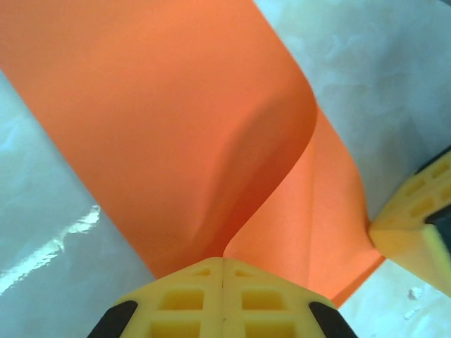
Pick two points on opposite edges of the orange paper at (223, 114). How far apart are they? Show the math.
True span: about 9.9 cm
Edge pixels: (100, 203), (295, 63)
Apparent span = sqrt((295 - 100)^2 + (203 - 63)^2) = 240 px
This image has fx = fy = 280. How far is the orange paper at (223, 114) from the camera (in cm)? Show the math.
Depth = focal length * true span / apparent span = 280 * 9.9 / 240 = 11.6 cm
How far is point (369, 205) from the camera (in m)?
0.134
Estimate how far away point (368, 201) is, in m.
0.133
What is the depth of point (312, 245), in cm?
12.4
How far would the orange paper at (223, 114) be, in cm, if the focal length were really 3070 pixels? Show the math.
Depth = focal length * true span / apparent span = 3070 * 9.9 / 240 = 126.6 cm
